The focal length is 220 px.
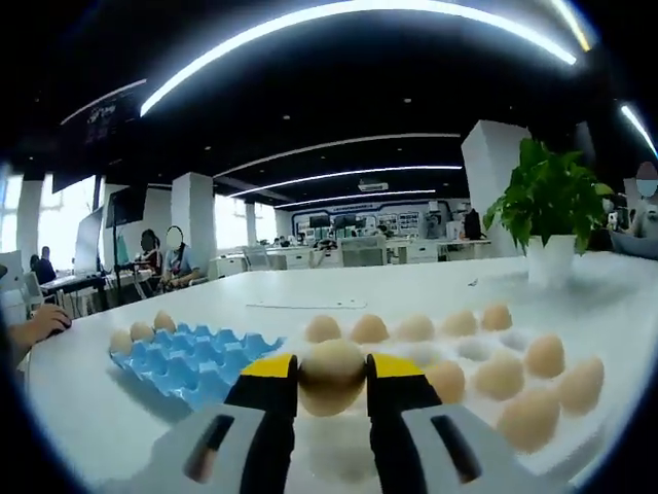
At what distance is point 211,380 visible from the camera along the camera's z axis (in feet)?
0.48

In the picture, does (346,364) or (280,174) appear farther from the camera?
(280,174)

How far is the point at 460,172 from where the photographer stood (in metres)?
4.50

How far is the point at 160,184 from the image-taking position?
366.6 centimetres

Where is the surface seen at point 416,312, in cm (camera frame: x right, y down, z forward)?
(15.7, 10.6, 37.2)

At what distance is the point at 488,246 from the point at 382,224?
9.055 ft

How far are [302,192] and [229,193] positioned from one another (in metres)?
1.93

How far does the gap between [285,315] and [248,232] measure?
543.9cm

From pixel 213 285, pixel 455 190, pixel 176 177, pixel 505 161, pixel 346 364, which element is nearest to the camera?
pixel 346 364

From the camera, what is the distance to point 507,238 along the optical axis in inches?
87.83

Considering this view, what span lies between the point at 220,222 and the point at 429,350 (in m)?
5.60

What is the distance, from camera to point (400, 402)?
0.06m

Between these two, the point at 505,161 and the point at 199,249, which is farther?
the point at 199,249

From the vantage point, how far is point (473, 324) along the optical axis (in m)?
0.19

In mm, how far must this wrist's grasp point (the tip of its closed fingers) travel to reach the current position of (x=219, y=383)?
125

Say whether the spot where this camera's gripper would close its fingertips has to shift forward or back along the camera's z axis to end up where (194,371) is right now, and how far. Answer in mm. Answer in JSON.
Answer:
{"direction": "forward", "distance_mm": 31}

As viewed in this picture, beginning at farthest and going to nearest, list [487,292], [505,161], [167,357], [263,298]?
[505,161]
[263,298]
[487,292]
[167,357]

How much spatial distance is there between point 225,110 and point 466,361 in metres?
3.24

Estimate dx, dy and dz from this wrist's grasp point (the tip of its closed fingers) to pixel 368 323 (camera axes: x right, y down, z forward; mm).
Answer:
(28, 19, 98)

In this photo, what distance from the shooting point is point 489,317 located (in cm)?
19.5

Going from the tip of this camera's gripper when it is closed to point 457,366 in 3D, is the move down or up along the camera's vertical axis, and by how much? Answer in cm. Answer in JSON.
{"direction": "down", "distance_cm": 2.0}

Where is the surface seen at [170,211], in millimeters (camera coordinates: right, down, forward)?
(-3858, -1042, 4019)

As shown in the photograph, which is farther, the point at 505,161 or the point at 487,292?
the point at 505,161

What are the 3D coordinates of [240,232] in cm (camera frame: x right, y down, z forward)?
(-243.2, -61.1, 532.8)

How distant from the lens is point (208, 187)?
408.4 cm

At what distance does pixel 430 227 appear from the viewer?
10.646ft

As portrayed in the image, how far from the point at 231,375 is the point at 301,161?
4696mm
